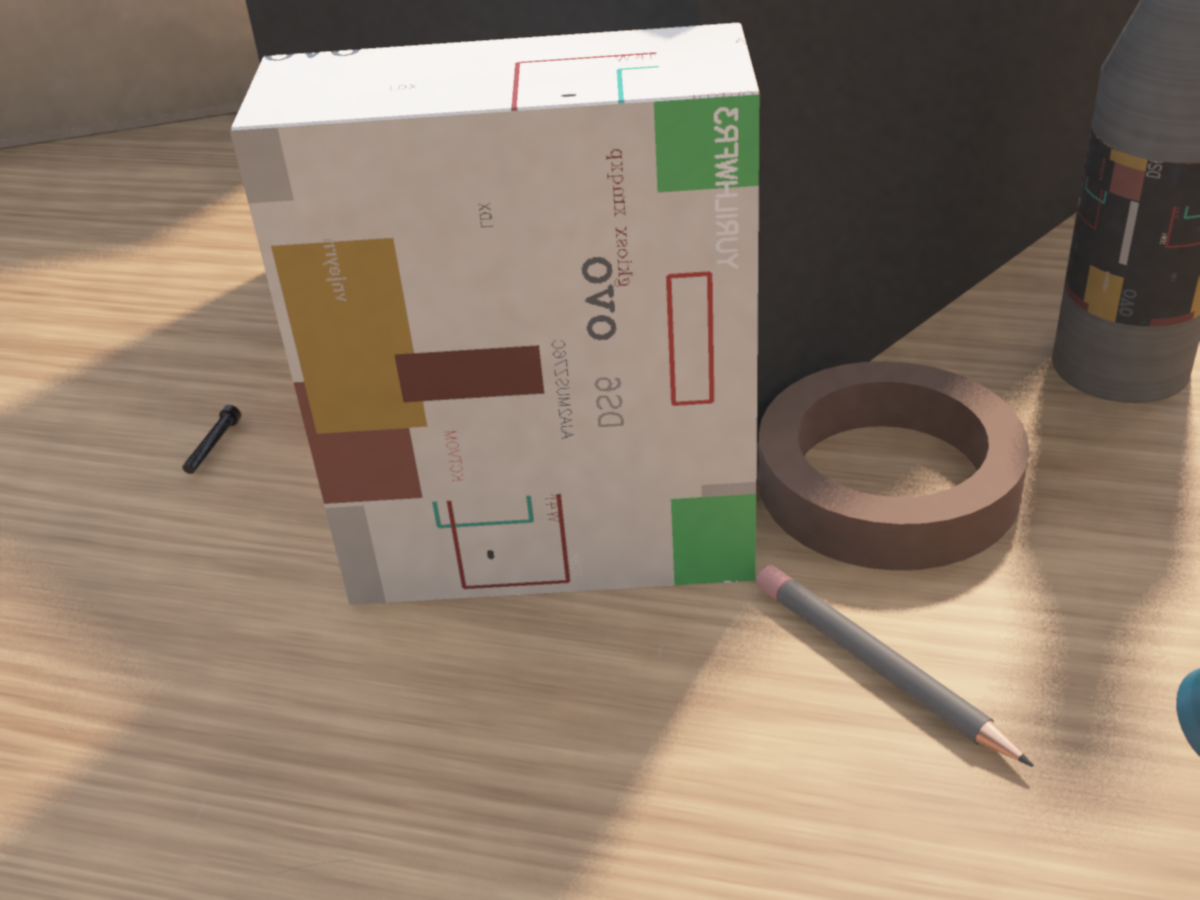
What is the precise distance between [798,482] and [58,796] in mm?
290

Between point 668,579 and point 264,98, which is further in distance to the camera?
point 668,579

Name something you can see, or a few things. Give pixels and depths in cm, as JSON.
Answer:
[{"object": "box", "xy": [519, 305], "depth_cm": 44.0}, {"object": "laptop", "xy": [119, 65], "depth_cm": 85.0}]

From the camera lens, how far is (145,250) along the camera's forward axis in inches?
29.90

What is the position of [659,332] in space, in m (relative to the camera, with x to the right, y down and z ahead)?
(0.020, -0.039, 0.447)

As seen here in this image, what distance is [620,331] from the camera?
44.7 centimetres

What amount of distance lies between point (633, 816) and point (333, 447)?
163 millimetres

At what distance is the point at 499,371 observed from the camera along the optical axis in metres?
0.456

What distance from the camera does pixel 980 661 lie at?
479mm

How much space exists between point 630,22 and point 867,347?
0.213 m

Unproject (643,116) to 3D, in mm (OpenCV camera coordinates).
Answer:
(13, -99, 400)

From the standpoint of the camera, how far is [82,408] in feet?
2.102

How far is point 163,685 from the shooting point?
0.496m

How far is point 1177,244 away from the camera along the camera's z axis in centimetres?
54.2

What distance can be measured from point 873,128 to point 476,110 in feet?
0.702

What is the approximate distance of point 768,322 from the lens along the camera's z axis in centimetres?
55.4

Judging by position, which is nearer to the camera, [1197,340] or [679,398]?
[679,398]

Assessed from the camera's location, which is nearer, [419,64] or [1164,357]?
[419,64]
